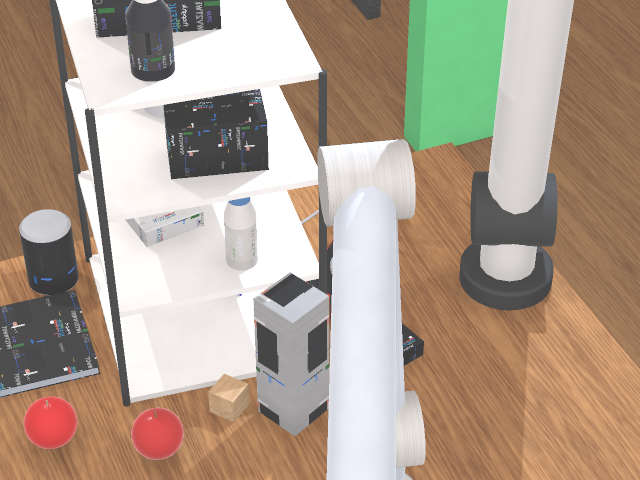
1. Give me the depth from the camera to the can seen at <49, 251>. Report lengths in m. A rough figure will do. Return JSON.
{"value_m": 2.1}
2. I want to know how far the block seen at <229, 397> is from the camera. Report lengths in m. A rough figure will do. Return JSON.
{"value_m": 1.9}
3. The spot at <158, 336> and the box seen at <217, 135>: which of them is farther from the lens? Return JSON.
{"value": "spot at <158, 336>"}
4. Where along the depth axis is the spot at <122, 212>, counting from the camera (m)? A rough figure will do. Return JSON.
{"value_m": 1.8}
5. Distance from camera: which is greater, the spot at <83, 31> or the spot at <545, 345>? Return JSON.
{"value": "spot at <545, 345>"}
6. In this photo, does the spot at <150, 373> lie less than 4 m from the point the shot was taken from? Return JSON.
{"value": true}
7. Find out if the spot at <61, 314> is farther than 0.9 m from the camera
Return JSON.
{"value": true}
